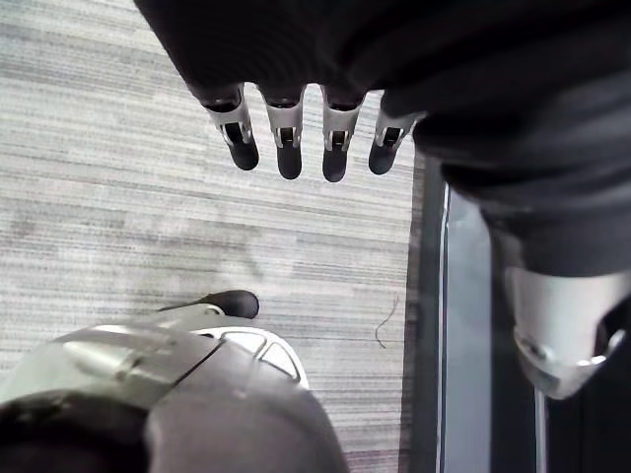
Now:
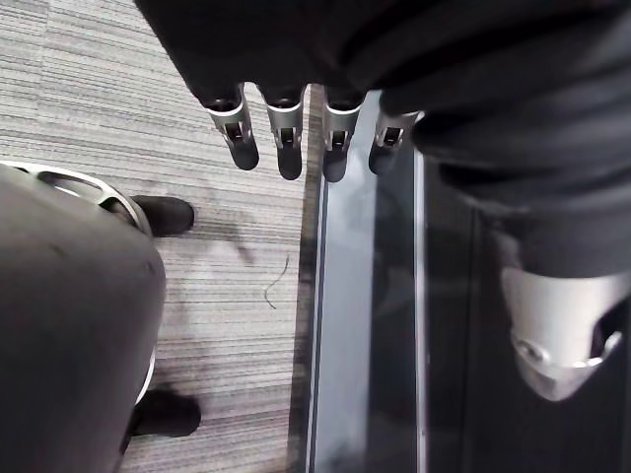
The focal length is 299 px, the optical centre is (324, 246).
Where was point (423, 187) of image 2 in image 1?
hidden
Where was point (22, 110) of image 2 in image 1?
[189, 174]
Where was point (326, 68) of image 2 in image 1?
on the gripper
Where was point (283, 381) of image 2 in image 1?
[393, 421]
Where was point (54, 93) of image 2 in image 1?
[214, 159]
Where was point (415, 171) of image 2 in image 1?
hidden
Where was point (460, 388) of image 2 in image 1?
[580, 439]
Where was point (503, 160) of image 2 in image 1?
on the gripper
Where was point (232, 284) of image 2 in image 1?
[347, 323]
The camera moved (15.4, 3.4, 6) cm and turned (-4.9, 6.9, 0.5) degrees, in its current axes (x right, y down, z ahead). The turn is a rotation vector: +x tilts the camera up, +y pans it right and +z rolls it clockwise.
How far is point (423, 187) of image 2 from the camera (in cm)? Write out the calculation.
Match in image 1: hidden, so can't triangulate
Depth ≈ 57.8 cm
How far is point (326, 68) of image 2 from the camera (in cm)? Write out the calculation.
Match in image 1: it moves with the camera, so can't triangulate
Depth ≈ 7.3 cm
